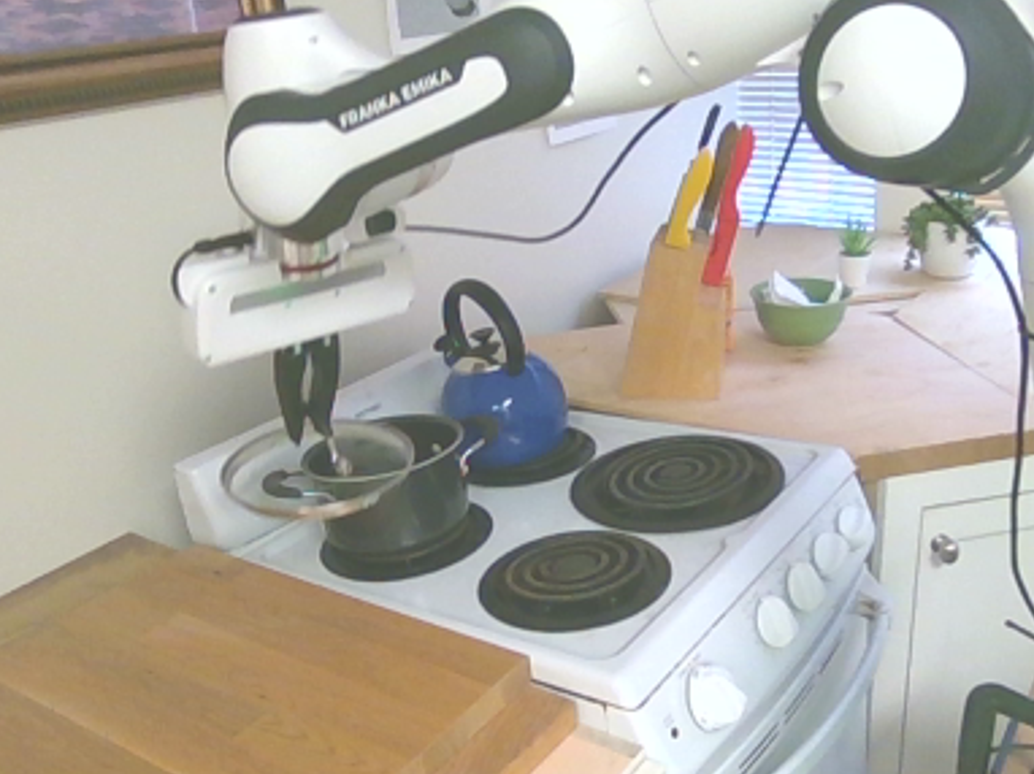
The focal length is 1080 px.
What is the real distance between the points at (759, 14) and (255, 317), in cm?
45.6
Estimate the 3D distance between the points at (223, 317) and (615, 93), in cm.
36.7
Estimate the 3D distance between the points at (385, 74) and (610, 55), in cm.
13.5
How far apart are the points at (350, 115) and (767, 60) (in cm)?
24.9
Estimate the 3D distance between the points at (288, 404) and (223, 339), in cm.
10.4
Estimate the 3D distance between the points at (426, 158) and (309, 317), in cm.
26.7
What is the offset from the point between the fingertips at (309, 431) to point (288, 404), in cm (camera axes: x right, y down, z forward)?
-1.3, -2.3, -2.4
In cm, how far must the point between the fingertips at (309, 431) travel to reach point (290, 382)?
6.2
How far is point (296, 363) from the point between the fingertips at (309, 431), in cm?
7.5
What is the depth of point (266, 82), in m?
0.763
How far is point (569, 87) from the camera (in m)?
0.622
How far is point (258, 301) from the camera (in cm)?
84.7
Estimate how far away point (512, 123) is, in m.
0.633
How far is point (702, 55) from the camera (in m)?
0.608
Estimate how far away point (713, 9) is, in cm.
58.7
